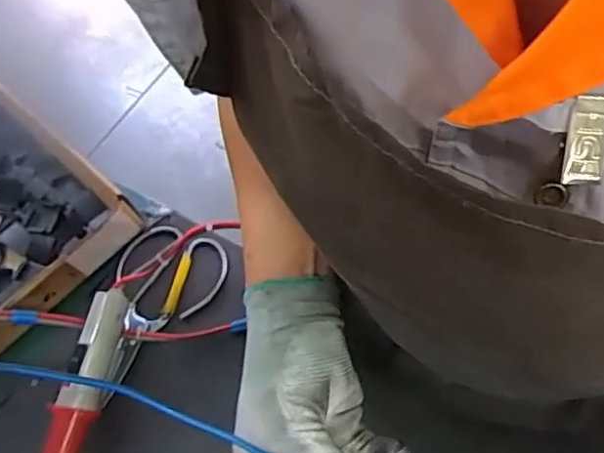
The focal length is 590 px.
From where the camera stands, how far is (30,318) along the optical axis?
0.583m

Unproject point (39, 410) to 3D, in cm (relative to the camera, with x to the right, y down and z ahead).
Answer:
(-22.8, 16.9, 58.1)

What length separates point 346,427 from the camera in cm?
37.5

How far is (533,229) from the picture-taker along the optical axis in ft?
0.485

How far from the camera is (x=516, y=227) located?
0.495ft

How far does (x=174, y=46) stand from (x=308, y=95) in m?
0.099

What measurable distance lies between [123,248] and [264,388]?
375 millimetres

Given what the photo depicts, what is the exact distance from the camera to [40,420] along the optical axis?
0.578m

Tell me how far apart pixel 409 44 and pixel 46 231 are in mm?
599

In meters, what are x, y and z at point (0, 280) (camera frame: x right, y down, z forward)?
(-0.301, 0.061, 0.691)

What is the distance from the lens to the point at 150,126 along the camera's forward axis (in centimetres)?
189.9

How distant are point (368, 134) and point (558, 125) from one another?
5.2 cm

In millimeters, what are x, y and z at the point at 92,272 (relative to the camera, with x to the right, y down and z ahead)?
(-209, 52, 676)

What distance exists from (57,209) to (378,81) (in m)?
0.591

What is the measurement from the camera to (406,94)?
0.196 metres

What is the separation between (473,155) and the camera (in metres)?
0.193

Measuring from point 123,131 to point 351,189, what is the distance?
179.5cm

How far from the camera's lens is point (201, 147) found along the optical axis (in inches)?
72.63
